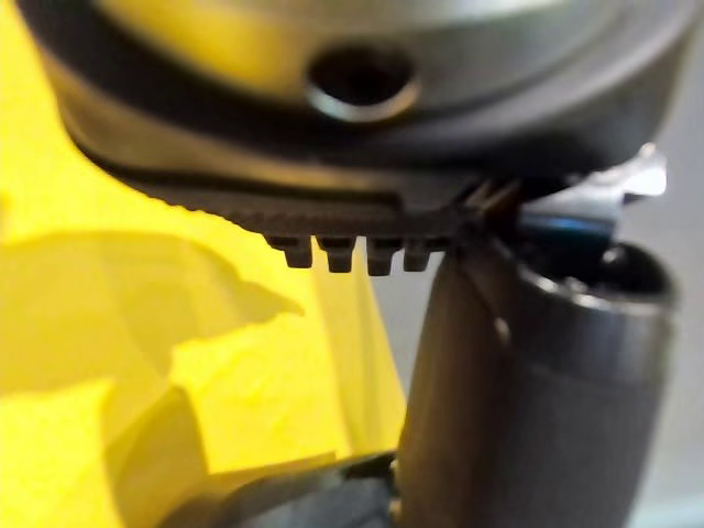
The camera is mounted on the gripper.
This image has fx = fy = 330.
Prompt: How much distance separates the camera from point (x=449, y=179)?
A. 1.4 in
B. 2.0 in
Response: B.

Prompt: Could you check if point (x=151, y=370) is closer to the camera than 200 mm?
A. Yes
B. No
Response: A.

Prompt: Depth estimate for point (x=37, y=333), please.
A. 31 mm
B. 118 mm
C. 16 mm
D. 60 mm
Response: B.

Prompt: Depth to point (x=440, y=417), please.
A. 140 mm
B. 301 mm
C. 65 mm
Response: C.

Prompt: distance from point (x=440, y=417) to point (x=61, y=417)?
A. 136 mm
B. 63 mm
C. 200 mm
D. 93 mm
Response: A.

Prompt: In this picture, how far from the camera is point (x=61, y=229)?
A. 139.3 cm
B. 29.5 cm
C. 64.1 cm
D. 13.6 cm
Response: D.

